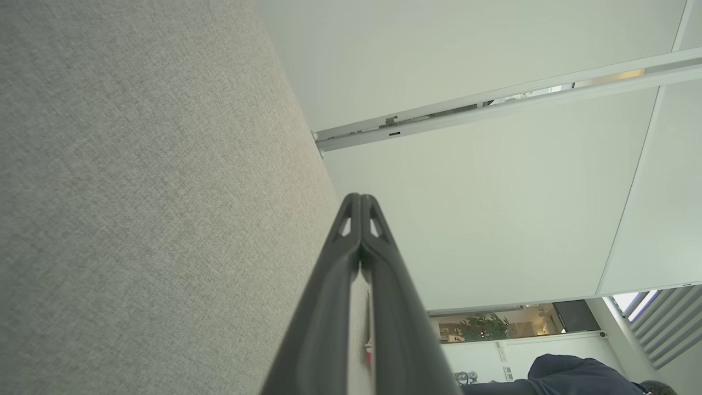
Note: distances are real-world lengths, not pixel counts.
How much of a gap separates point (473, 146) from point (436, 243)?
40.6cm

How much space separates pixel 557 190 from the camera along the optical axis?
831 mm

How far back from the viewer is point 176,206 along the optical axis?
0.572 feet

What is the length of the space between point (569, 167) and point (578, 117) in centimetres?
15.4

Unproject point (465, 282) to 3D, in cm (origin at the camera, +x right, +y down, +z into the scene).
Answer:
(48.6, 39.8, 112.3)

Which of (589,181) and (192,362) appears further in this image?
(589,181)

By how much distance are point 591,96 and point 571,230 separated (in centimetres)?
46.7

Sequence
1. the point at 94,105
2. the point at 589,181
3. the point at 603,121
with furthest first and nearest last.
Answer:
the point at 589,181 > the point at 603,121 > the point at 94,105

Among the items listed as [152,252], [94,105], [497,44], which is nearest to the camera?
[94,105]

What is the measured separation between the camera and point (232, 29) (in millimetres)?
266

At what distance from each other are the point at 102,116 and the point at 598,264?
4.637 ft

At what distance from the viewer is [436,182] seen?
34.53 inches

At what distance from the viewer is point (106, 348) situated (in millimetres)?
129

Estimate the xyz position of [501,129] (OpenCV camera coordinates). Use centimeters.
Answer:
(43.0, -16.8, 75.8)

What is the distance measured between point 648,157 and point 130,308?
114.7 centimetres

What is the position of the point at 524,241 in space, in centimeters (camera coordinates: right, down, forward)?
(62.8, 19.3, 95.7)

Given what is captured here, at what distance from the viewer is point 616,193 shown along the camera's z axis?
815 millimetres

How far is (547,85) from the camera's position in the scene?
2.183 ft

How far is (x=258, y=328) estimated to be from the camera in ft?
0.76

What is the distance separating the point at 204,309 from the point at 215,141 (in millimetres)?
128

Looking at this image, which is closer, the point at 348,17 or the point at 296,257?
the point at 296,257

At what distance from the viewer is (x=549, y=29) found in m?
0.60

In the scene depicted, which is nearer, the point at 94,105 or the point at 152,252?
the point at 94,105
